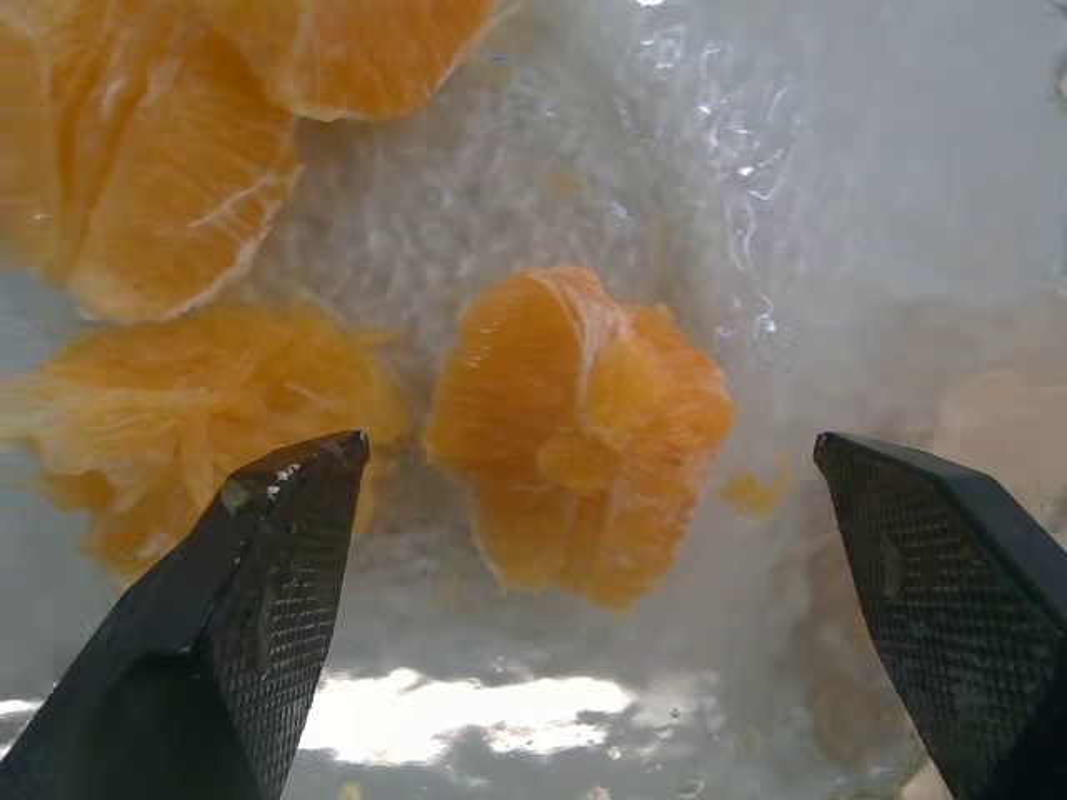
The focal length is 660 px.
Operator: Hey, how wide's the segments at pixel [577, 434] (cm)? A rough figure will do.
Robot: 4 cm
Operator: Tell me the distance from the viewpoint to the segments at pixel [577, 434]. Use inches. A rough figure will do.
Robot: 4 in
